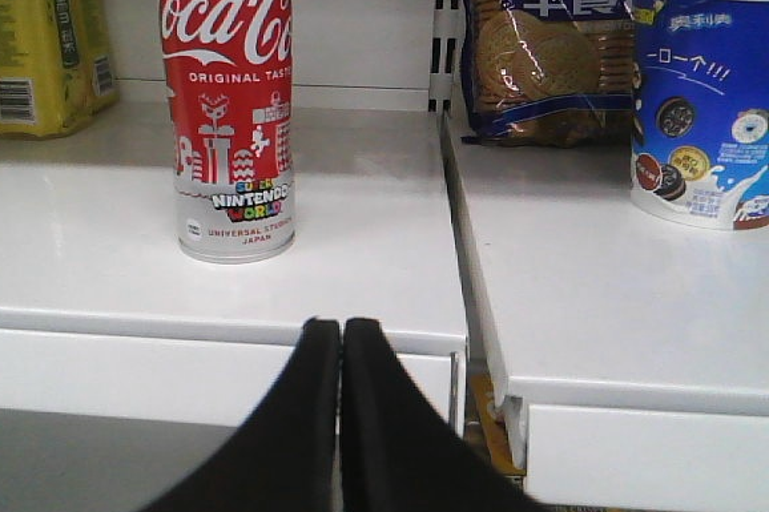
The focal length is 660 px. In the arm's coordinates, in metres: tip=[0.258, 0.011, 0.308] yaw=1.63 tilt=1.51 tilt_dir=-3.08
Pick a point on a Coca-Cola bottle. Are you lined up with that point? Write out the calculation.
Coca-Cola bottle: at (226, 16)
Going straight down, the gripper lands: below the image
Error right in the image ≈ -0.041 m
Error up in the image ≈ 0.150 m
Image right, in the arm's axes = (cos(yaw), sin(yaw)) = (cos(1.63), sin(1.63)) = (-0.059, 0.998)
Image up, in the arm's axes = (-sin(yaw), cos(yaw)) = (-0.998, -0.059)
Move = error right × image right + error up × image up = -0.041 × (-0.059, 0.998) + 0.150 × (-0.998, -0.059) = (-0.147, -0.050) m
New position = tip + move = (0.258, 0.011) + (-0.147, -0.050) = (0.111, -0.039) m
Length of the move = √((-0.147)² + (-0.050)²) = 0.155 m
Lined up (within 0.02 m)? 0.155 ≥ 0.02, so no
